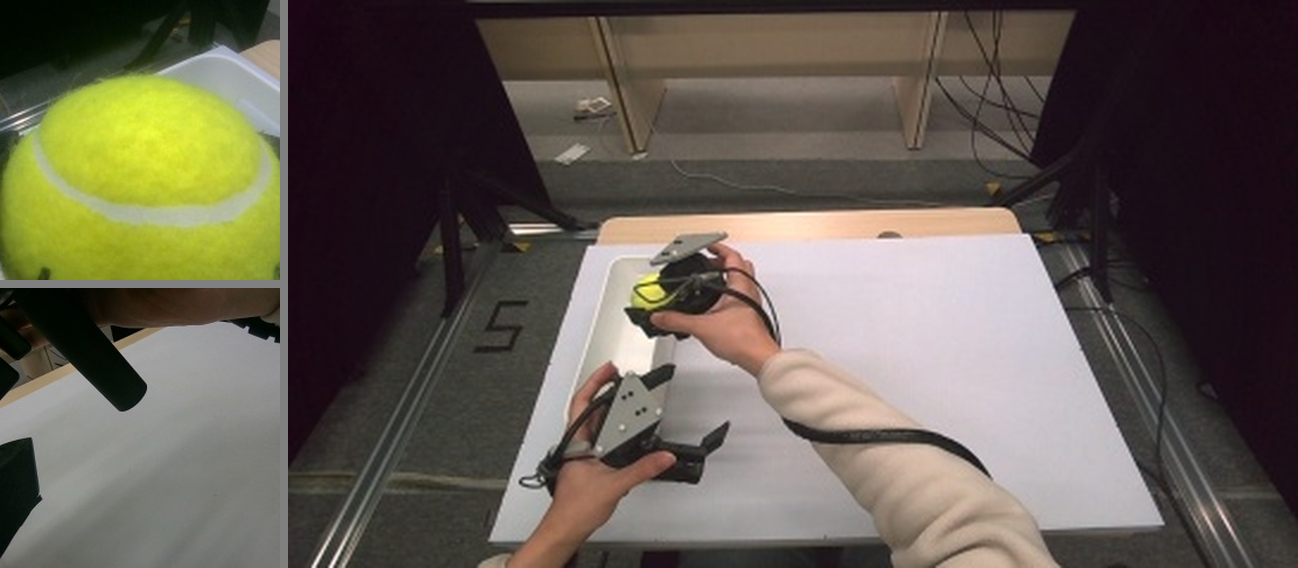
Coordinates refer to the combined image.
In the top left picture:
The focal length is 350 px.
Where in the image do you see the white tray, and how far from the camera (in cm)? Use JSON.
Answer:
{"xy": [274, 101], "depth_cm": 21.9}

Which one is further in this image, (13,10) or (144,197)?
(13,10)

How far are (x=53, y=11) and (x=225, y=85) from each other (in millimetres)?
939

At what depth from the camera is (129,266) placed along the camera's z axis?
0.163 feet

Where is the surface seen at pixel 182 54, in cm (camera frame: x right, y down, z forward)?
(17.7, -37.0, 152.0)

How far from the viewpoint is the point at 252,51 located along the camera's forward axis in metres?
0.442

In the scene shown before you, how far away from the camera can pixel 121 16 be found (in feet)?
4.046

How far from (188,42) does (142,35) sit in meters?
0.216

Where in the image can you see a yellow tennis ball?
[139,145]

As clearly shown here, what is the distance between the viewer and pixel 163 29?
1.397m

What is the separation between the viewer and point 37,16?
40.11 inches

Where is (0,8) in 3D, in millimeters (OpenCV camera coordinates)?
(-394, -371, 925)

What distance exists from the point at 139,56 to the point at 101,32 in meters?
0.272

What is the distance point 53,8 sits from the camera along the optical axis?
103.5 centimetres

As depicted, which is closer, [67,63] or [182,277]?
[182,277]

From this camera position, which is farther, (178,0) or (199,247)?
(178,0)

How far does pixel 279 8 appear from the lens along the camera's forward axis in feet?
5.995

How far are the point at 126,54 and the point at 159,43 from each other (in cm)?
16.6

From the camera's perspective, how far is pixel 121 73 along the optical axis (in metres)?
1.425
